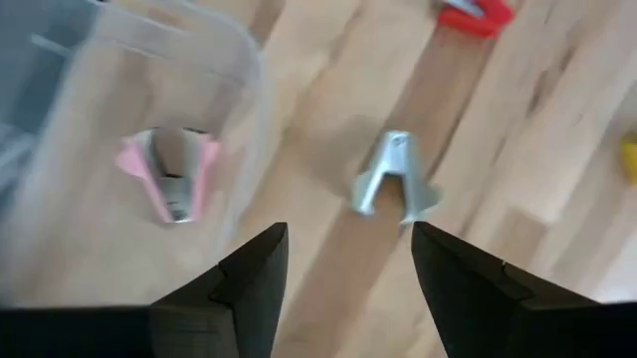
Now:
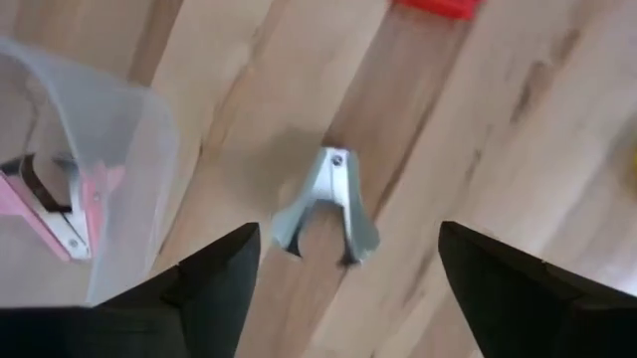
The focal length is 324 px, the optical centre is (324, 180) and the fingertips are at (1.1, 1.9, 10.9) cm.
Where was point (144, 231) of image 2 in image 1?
[230, 200]
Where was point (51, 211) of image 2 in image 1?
[164, 176]
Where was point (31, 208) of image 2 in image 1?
[152, 172]
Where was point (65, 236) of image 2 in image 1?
[171, 199]
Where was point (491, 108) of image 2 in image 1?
[511, 105]
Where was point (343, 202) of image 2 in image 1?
[403, 174]
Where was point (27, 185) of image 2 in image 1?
[151, 153]
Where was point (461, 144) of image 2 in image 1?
[490, 132]
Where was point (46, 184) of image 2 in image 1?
[163, 153]
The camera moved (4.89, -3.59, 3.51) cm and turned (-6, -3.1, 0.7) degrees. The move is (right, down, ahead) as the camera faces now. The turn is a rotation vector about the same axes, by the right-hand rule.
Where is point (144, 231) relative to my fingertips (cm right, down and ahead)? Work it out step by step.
Match in image 1: (230, 200)
Lens distortion: small
Without the rotation = (230, 200) rotated by (6, 3.1, -0.7) degrees = (249, 167)
Disparity in x = 249 - 144 = 105 px
Pixels from centre = 249 - 324 = -75 px
Depth = (focal length × move right - pixels from centre × move ahead) / disparity = (324 × 4.89 - (-75) × 3.51) / 105 = (1584.36 - (-263.25)) / 105 = 1847.61 / 105 = 17.6 cm
Right of the camera = (x - centre x) × depth / focal length = (144 - 324) × 17.6 / 324 = -9.8 cm
Down from the camera = (y - centre y) × depth / focal length = (231 - 180) × 17.6 / 324 = 2.8 cm
Offset = (right, down, depth) - fingertips = (-9.8, 2.8, 17.6) - (1.1, 1.9, 10.9) = (-10.9, 0.9, 6.7) cm
Would the fingertips close on that exact spot? no
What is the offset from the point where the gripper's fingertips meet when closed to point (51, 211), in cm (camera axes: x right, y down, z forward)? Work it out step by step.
Match in image 1: (164, 176)
Lens distortion: small
Without the rotation = (164, 176) rotated by (6, 3.1, -0.7) degrees = (184, 144)
Disparity in x = 184 - 51 = 133 px
Pixels from centre = 184 - 324 = -140 px
Depth = (focal length × move right - pixels from centre × move ahead) / disparity = (324 × 4.89 - (-140) × 3.51) / 133 = (1584.36 - (-491.4)) / 133 = 2075.76 / 133 = 15.6 cm
Right of the camera ≈ -13.4 cm
Down from the camera ≈ 1.5 cm
Offset = (right, down, depth) - fingertips = (-13.4, 1.5, 15.6) - (1.1, 1.9, 10.9) = (-14.5, -0.4, 4.7) cm
Would the fingertips close on that exact spot? no
